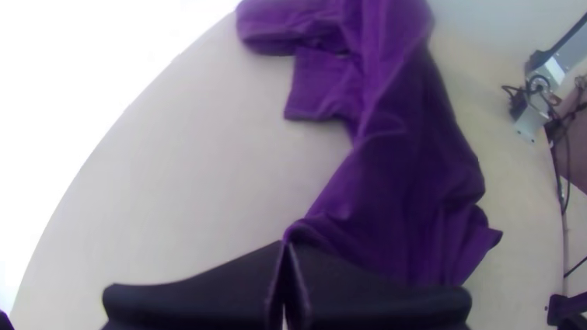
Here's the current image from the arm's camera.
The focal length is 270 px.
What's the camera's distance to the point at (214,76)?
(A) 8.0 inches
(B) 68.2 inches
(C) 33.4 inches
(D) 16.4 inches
(D)
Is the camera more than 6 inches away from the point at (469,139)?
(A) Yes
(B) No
(A)
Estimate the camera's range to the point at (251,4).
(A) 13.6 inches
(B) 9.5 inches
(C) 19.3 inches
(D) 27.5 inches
(C)
